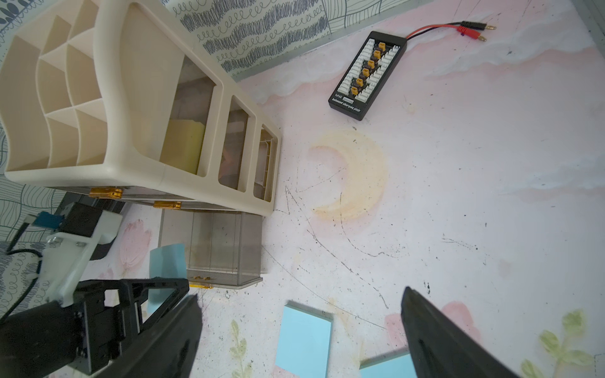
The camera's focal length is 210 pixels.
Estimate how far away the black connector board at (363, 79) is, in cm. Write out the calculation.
True size ≈ 14.8 cm
Edges: (343, 112), (391, 35)
Apparent size = sqrt((391 - 343)^2 + (112 - 35)^2) = 91 px
Depth = focal length * true size / apparent size = 210 * 14.8 / 91 = 34.2 cm
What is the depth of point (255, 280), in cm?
34.4
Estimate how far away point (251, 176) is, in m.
0.311
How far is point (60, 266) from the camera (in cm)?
19.9
